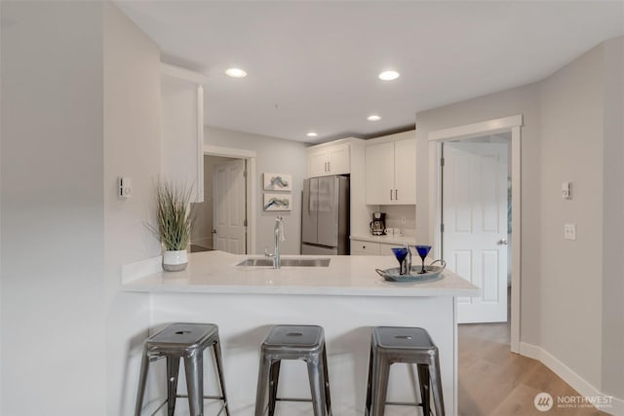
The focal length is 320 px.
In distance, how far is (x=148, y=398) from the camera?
181 cm

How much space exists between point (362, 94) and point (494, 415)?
257 centimetres

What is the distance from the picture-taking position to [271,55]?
214 cm

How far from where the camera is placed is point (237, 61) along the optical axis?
2.25m

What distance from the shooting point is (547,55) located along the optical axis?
215cm

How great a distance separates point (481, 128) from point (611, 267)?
1499mm

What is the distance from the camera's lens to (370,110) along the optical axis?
3.37 metres

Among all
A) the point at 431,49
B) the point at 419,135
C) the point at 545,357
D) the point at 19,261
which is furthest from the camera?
the point at 419,135

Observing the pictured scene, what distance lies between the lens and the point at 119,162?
1624 millimetres

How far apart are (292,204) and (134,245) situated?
3132 millimetres

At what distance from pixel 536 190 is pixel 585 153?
541mm

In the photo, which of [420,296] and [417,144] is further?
[417,144]

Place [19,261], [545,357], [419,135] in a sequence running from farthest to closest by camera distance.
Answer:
[419,135]
[545,357]
[19,261]

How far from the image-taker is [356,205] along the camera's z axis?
4.34m

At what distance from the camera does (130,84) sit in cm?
173

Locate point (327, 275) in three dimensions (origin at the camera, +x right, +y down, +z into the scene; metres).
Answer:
(0.09, 0.39, 1.86)

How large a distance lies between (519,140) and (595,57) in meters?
0.79

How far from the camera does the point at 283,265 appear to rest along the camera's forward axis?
2.37 metres

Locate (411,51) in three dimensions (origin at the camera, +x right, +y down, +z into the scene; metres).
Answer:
(0.65, -1.02, 2.07)

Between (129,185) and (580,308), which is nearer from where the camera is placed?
(129,185)

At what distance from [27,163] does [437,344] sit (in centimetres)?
228

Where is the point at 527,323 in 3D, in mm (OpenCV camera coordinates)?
(1829, 983, 2688)

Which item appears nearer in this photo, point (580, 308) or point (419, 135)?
point (580, 308)
